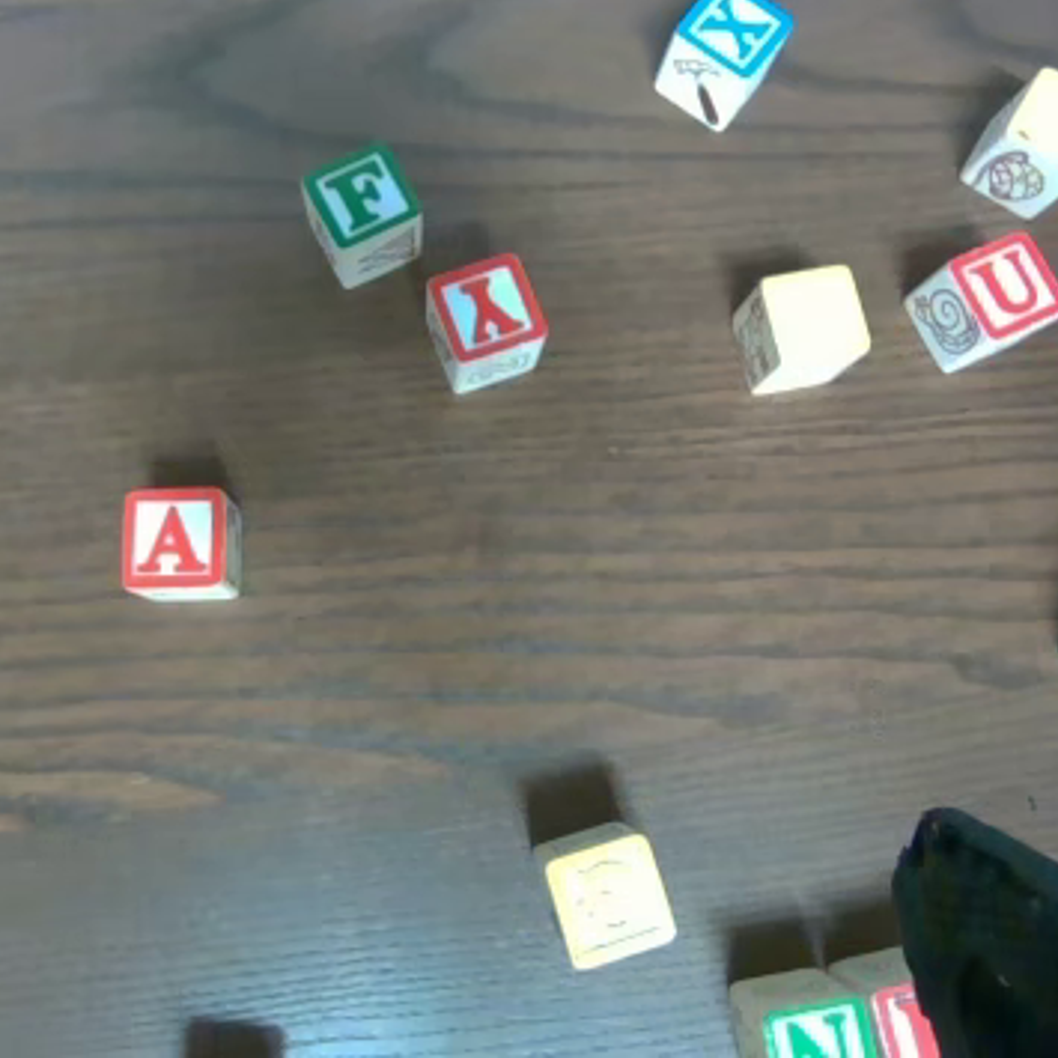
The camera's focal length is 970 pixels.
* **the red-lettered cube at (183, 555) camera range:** 11.3 inches.
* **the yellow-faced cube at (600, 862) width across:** 1.2 inches.
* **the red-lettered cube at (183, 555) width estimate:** 1.3 inches.
